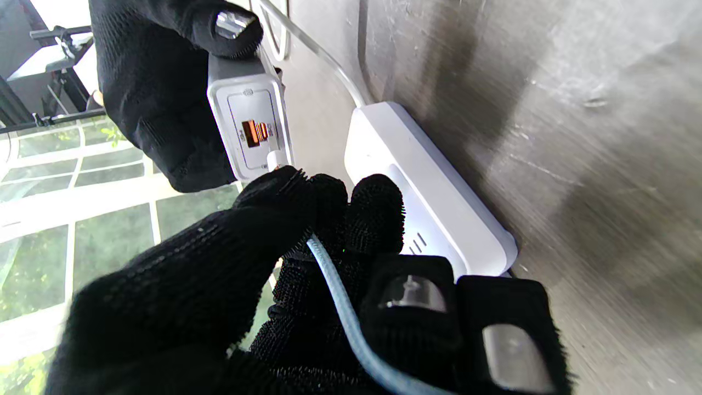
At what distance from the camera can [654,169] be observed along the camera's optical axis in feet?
0.243

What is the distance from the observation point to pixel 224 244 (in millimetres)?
65

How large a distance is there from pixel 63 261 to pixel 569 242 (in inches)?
35.59

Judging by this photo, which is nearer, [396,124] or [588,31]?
[588,31]

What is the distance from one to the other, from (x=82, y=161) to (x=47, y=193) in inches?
4.99

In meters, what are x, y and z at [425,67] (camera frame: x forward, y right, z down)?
(0.140, 0.039, -0.067)

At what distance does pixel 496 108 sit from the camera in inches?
4.40

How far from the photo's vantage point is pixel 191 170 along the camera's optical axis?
174 mm

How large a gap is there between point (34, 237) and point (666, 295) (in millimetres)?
1020

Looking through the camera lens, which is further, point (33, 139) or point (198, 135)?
point (33, 139)

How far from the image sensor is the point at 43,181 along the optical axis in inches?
31.32

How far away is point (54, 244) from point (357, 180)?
2.802 feet

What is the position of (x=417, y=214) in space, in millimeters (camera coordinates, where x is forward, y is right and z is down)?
(134, 33, 2)

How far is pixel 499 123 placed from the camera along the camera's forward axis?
112mm

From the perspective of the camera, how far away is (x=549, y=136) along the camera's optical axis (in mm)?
97

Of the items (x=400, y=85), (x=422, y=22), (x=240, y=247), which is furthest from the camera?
(x=400, y=85)

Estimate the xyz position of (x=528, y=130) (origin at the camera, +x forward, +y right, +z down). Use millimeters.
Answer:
(103, 64, -27)

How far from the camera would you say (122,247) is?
69.5 centimetres

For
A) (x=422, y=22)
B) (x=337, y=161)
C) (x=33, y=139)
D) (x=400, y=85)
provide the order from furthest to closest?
(x=33, y=139)
(x=337, y=161)
(x=400, y=85)
(x=422, y=22)

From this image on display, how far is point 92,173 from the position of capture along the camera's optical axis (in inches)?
32.49

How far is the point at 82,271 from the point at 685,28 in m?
0.890

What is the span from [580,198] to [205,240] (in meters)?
0.108

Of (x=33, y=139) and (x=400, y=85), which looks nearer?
(x=400, y=85)
